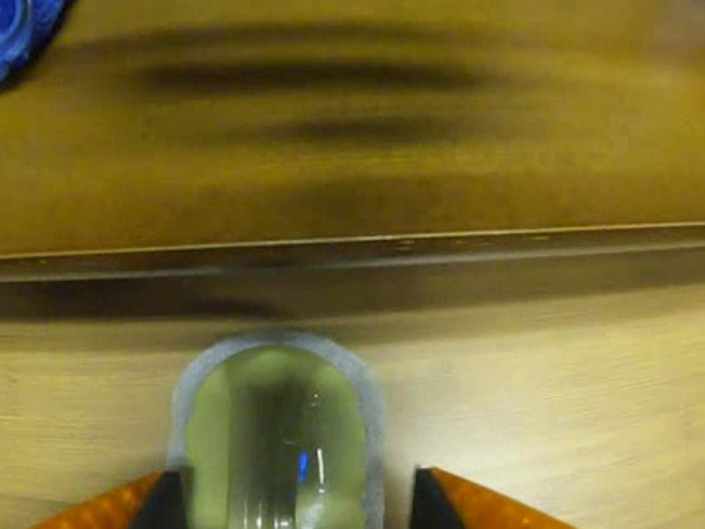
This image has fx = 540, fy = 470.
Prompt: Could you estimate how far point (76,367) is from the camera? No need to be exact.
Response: Maybe 19 centimeters.

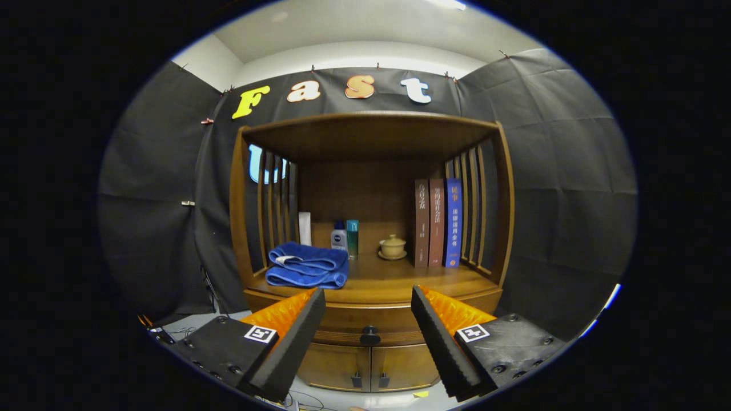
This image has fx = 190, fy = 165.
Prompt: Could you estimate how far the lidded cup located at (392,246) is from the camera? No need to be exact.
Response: Maybe 55 centimeters.

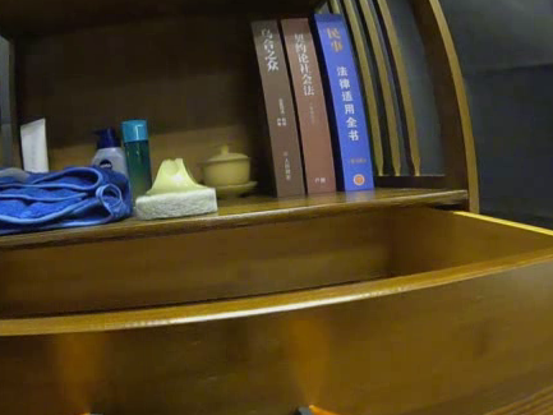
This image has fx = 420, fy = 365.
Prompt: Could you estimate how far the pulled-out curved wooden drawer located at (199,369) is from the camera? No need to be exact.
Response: Maybe 13 centimeters.

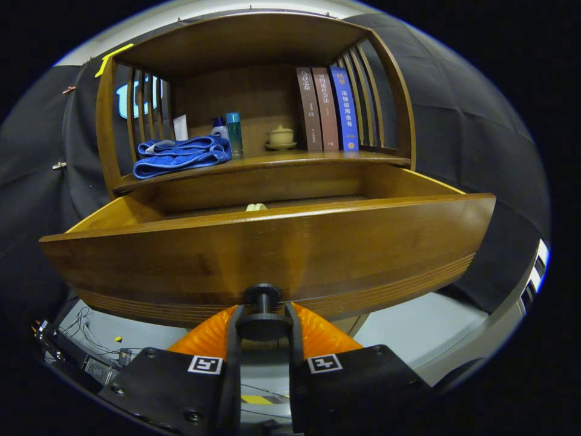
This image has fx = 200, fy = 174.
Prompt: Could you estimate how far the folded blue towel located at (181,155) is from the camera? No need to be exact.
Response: Maybe 30 centimeters.

